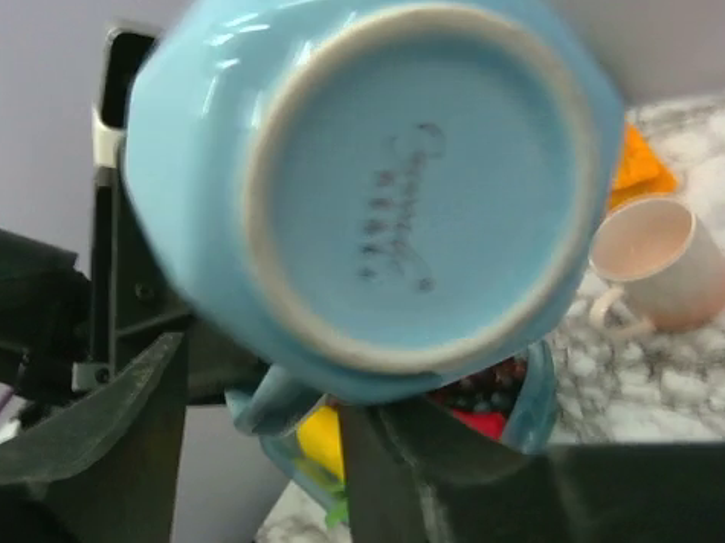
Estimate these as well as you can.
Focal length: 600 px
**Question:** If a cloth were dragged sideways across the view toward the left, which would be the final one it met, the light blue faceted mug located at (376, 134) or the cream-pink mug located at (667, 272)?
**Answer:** the light blue faceted mug

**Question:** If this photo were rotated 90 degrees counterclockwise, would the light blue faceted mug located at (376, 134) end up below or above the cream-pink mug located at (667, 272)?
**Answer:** below

